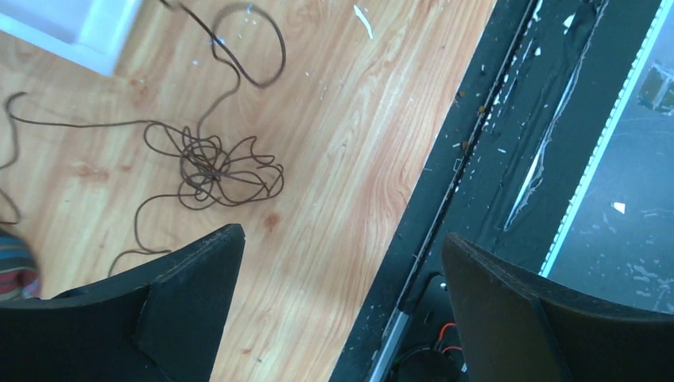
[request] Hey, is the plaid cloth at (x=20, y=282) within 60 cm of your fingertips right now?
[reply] yes
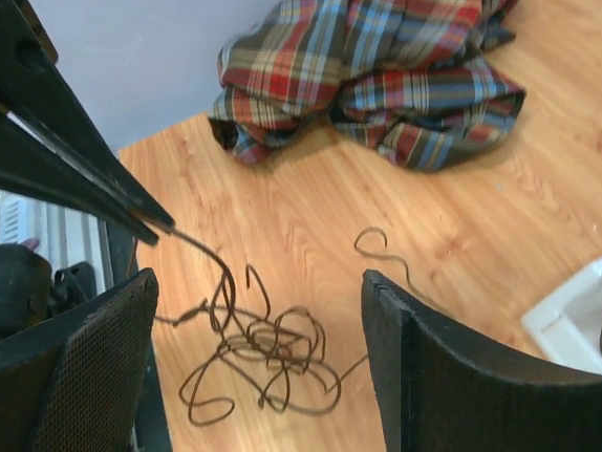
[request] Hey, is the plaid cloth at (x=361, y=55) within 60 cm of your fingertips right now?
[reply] yes
